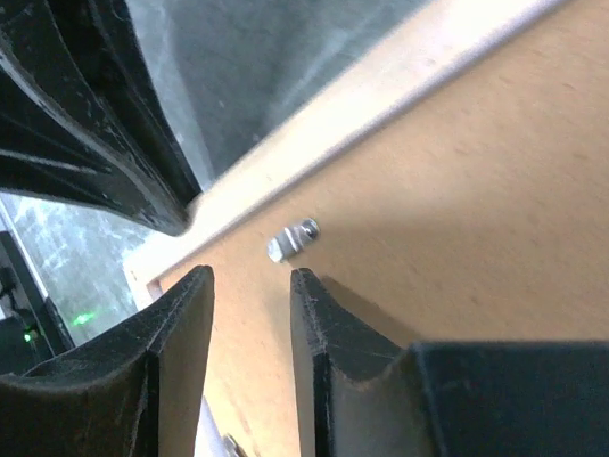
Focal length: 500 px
- What distance is the brown backing board at [553, 172] from the camera at?
- Around 11.2 cm.
- Depth-wise, the spot at pixel [219, 349] or the spot at pixel [450, 302]: which comes first?
- The spot at pixel [450, 302].
- How far away does the small metal clip at [293, 239] sit from the point where this was shot?
- Around 16.0 cm.
- When you look at this photo, can you tell me which of the two, the spot at pixel [214, 23] or the spot at pixel [542, 305], is positioned farther away from the camera that took it?
- The spot at pixel [214, 23].
- Let me know whether the spot at pixel [291, 169] is farther from the camera than 30 cm. Answer yes or no.
- No.
- Depth of the spot at pixel [406, 165] from the viewer?
- Around 13.3 cm.
- Measure the brown backing board at [553, 172] to the small metal clip at [293, 239], straight line.
- Around 7.7 cm.
- What's the distance to the spot at pixel [458, 210] from the camera position?
- Around 12.7 cm.
